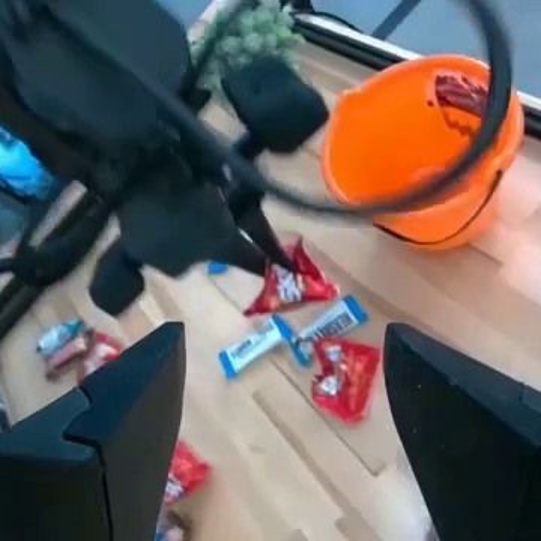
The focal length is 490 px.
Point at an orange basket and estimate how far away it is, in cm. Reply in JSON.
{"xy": [404, 122], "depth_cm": 49.4}
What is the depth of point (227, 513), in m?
0.509
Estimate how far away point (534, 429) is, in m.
0.064
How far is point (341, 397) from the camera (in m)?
0.485
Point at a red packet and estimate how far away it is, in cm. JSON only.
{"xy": [347, 358], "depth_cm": 49.2}
